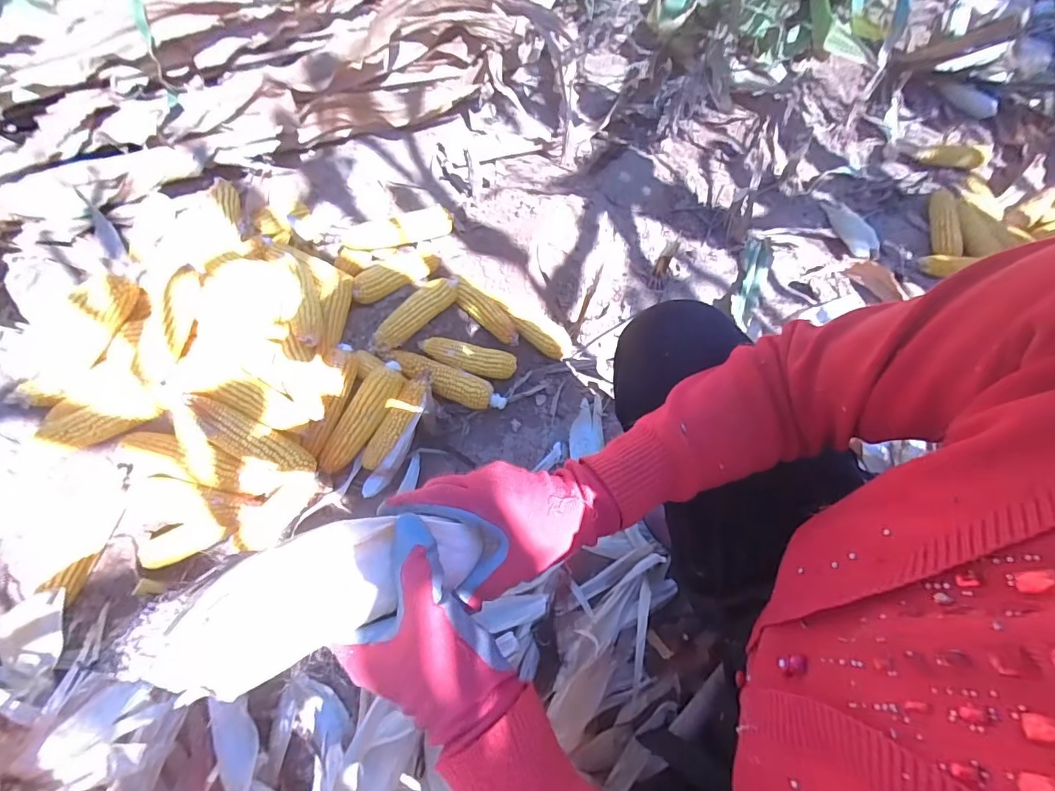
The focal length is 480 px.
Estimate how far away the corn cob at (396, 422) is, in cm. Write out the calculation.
Opposite edges: (427, 375), (361, 462)
Actual size: about 17.3 cm
Apparent size = sqrt((427 - 361)^2 + (462 - 375)^2) = 109 px
Distance from the camera = focal length * actual size / apparent size = 480 * 17.3 / 109 = 76.2 cm
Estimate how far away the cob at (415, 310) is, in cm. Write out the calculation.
Opposite edges: (373, 346), (455, 280)
Actual size: about 18.0 cm
Apparent size = sqrt((455 - 373)^2 + (346 - 280)^2) = 105 px
Distance from the camera = focal length * actual size / apparent size = 480 * 18.0 / 105 = 82.3 cm
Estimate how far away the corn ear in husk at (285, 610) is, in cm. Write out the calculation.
Opposite edges: (144, 681), (459, 523)
Actual size: about 19.1 cm
Apparent size = sqrt((459 - 144)^2 + (681 - 523)^2) = 352 px
Distance from the camera = focal length * actual size / apparent size = 480 * 19.1 / 352 = 26.0 cm
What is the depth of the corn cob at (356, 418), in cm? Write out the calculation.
Opposite edges: (394, 362), (328, 474)
Actual size: about 20.1 cm
Apparent size = sqrt((394 - 328)^2 + (474 - 362)^2) = 130 px
Distance from the camera = focal length * actual size / apparent size = 480 * 20.1 / 130 = 74.2 cm
